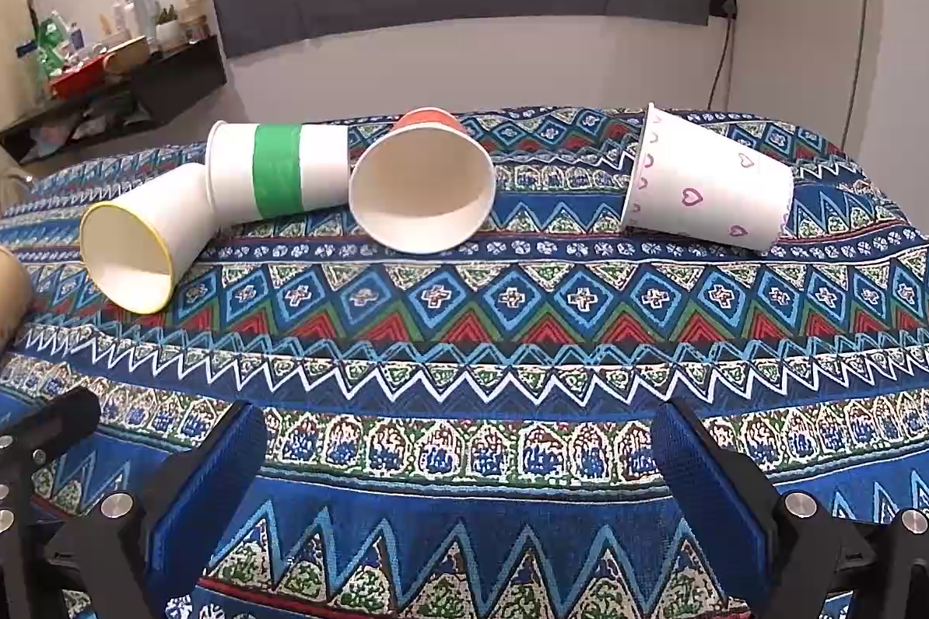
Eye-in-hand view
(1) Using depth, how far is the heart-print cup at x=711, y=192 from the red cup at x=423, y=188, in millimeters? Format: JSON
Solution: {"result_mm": 155}
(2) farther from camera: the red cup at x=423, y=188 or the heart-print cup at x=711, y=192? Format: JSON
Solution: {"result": "red cup"}
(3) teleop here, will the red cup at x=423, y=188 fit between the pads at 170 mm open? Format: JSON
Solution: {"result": true}
